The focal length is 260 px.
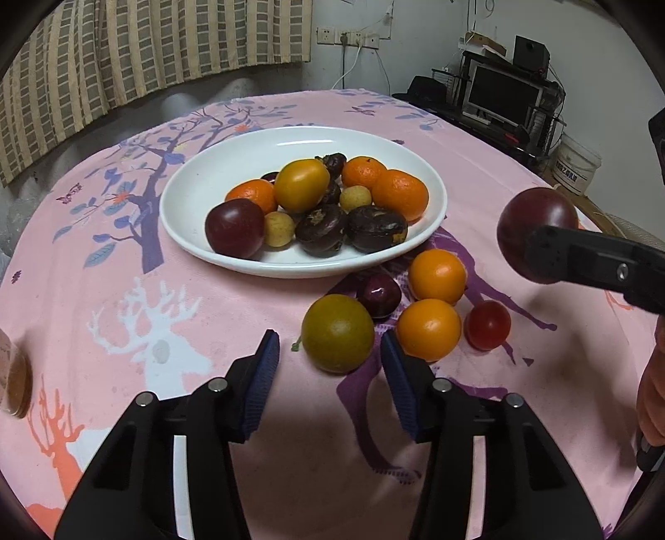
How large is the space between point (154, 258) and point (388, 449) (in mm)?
214

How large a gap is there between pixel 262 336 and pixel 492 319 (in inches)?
5.33

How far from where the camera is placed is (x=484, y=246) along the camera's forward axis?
20.0 cm

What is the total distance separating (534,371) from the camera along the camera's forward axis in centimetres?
12.2

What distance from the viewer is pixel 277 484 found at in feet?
0.290

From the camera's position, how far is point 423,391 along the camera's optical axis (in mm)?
76

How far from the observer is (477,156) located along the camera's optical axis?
33.2cm

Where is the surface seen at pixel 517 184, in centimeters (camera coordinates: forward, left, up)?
(28.6, -27.9, 13.2)

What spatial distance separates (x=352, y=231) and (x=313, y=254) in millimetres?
30

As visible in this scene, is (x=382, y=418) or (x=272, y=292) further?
(x=272, y=292)

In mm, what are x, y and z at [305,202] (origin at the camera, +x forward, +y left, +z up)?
(167, 16, 47)

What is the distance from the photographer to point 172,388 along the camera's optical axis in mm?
115

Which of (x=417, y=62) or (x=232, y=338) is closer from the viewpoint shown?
(x=232, y=338)

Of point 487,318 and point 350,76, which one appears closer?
point 487,318

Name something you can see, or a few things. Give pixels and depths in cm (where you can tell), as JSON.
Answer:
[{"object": "green-yellow fruit", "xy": [338, 332], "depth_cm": 11.3}, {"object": "lidded jar", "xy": [15, 374]}, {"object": "red tomato", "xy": [487, 324], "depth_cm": 12.6}, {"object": "white bucket", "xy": [575, 164]}, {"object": "white plate", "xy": [187, 232]}, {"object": "large dark purple plum", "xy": [536, 224], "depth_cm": 6.7}]

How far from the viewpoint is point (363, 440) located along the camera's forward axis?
10.6cm

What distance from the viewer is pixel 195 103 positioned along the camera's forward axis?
0.737 meters

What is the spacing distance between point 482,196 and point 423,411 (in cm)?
27.7
